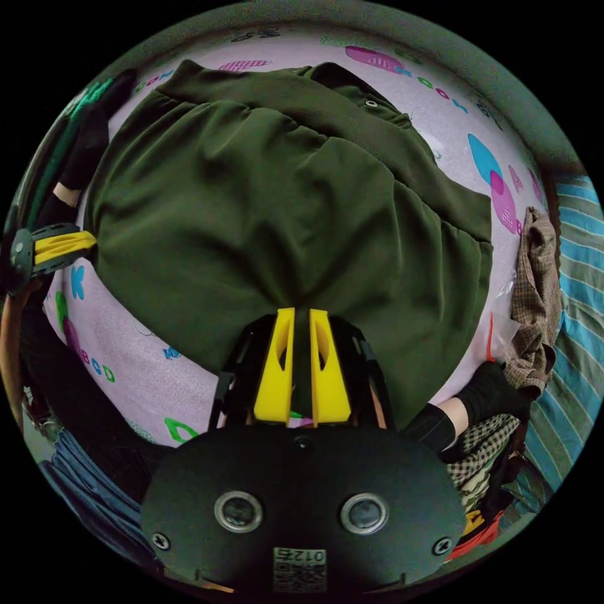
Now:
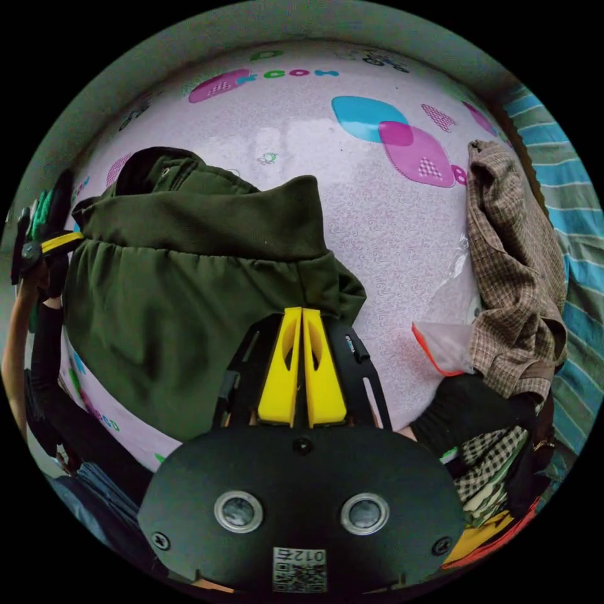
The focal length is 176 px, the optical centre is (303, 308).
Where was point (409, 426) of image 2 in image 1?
[454, 397]
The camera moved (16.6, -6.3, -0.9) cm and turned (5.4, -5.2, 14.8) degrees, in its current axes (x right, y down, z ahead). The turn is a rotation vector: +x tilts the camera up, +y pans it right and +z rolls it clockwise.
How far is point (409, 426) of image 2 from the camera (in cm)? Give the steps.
Match in image 1: (454, 397)
Lens distortion: too large to triangulate
Estimated depth ≈ 18.1 cm
